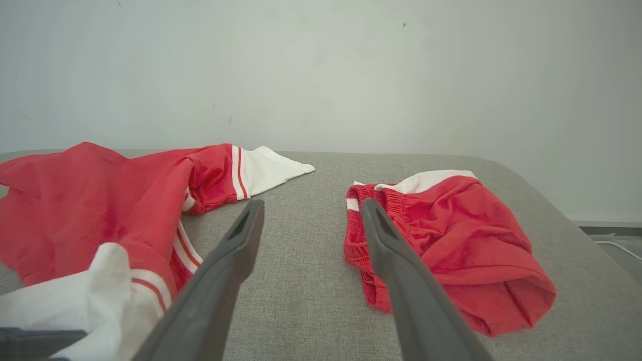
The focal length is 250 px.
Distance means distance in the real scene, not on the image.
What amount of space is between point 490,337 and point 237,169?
31.8 centimetres

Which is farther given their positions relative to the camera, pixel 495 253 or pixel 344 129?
pixel 344 129

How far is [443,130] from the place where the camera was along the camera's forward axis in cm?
56.6

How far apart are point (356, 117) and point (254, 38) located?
26.7 cm

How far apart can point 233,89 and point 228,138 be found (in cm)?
11.9

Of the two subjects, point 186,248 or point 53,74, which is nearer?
point 186,248

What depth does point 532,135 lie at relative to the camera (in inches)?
22.08

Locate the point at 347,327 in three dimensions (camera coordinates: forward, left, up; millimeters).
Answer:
(182, -21, -110)

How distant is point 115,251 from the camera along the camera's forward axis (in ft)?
0.437

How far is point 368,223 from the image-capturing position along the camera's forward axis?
0.093m

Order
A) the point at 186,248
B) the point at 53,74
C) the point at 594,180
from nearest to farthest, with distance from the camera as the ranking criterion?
the point at 186,248 < the point at 53,74 < the point at 594,180

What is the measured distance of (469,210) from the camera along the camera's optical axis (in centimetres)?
23.4

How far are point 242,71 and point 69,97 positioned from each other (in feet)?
1.446

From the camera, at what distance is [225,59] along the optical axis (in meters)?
0.513

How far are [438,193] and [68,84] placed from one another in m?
0.807

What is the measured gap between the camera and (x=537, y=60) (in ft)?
1.586

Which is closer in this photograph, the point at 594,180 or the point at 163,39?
the point at 163,39

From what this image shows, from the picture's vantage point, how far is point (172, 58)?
516 mm

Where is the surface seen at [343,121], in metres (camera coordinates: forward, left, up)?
(0.568, -0.056, 0.133)

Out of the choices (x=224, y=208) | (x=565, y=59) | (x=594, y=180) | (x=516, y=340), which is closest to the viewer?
(x=516, y=340)

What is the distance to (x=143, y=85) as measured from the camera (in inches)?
21.52

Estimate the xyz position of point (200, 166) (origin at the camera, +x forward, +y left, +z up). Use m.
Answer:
(0.304, 0.146, 0.016)

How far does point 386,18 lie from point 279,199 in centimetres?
41.0
